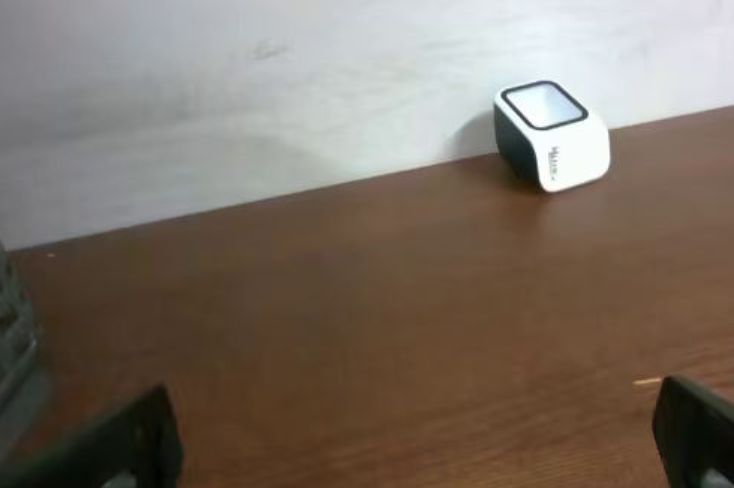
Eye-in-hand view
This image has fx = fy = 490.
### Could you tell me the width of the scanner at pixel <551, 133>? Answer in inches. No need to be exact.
5 in.

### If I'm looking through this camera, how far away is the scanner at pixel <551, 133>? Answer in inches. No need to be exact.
20 in.

